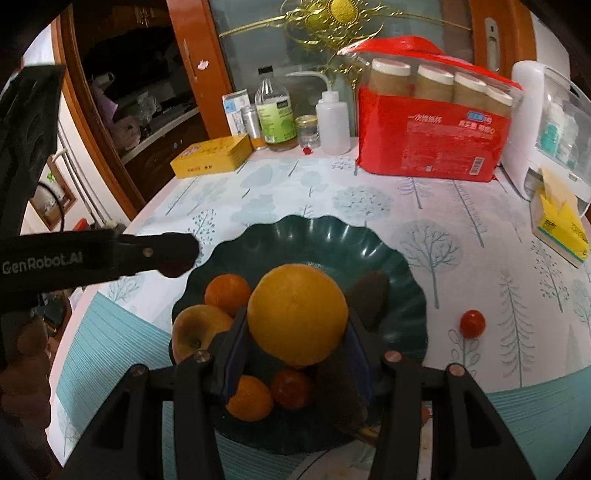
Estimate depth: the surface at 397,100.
Around 22.7 cm.
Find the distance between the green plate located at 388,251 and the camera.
Around 21.6 cm.
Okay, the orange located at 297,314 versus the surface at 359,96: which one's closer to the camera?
The orange located at 297,314.
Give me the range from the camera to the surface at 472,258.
Around 21.6 cm.
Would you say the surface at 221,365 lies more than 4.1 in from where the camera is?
No.
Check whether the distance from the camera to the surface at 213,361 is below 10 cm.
Yes.
